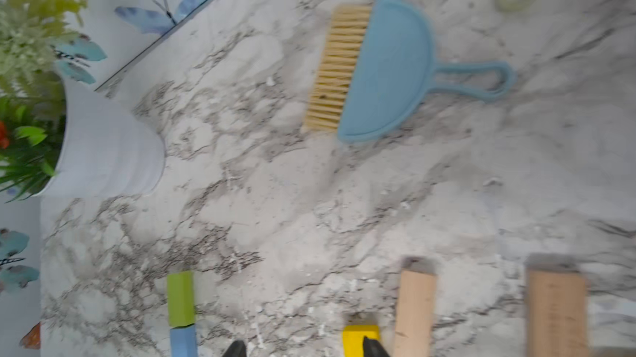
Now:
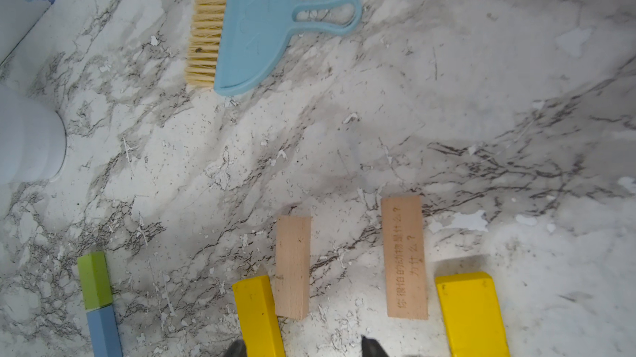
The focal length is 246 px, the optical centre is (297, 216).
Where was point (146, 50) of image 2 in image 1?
[260, 89]
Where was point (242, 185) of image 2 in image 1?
[355, 230]
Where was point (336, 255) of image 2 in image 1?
[464, 319]
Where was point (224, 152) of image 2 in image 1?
[337, 195]
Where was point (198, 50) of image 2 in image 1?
[323, 96]
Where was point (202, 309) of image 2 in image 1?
[296, 347]
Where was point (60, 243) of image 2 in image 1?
[146, 255]
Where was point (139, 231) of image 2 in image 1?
[233, 258]
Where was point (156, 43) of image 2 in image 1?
[271, 84]
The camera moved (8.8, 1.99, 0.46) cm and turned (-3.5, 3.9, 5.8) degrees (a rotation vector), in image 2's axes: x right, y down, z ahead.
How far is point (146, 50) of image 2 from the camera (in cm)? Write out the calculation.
In image 1: (260, 89)
Lens distortion: small, but non-square pixels can throw off triangulation
Estimated depth ≈ 26.5 cm
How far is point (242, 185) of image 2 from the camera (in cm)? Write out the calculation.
In image 1: (355, 230)
Lens distortion: small
Corrected for the turn = (355, 230) rotated by (3.5, -3.9, -5.8) degrees = (338, 210)
Parallax in x = 338 - 242 = 96 px
Pixels from centre = 338 - 297 = 41 px
Depth = (focal length * move right - pixels from centre * move ahead) / parallax = (246 * 8.8 - 41 * 0.46) / 96 = (2164.8 - 18.86) / 96 = 2145.94 / 96 = 22.4 cm
